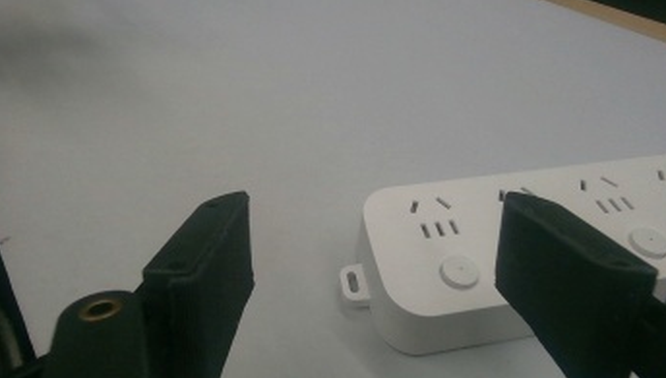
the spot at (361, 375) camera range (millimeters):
164
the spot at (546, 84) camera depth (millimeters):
324
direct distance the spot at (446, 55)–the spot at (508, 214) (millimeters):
290
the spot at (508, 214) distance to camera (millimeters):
94
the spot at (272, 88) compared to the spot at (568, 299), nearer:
spot at (568, 299)
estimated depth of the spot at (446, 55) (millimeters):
354
